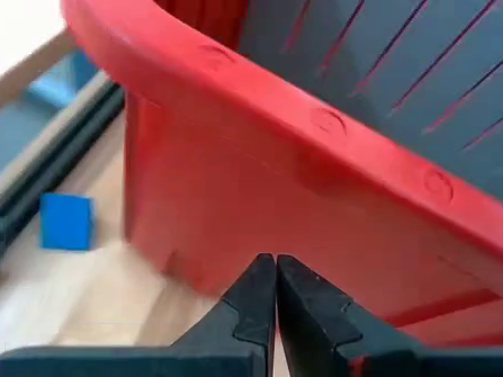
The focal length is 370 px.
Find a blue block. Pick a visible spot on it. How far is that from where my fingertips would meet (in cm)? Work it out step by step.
Where the fingertips would meet: at (275, 269), depth ~ 11.0 cm
Blue block: at (66, 212), depth ~ 25.1 cm
Ahead = object depth - fingertip depth = 25.1 - 11.0 = 14.1 cm
Right of the fingertips ~ -13.1 cm
Down from the fingertips ~ -1.5 cm
Total distance = sqrt(ahead**2 + right**2 + down**2) = sqrt(14.1**2 + (-13.1)**2 + (-1.5)**2) = 19.3 cm
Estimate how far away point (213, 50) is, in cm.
9.8
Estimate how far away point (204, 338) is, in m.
0.060
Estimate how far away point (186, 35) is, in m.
0.098
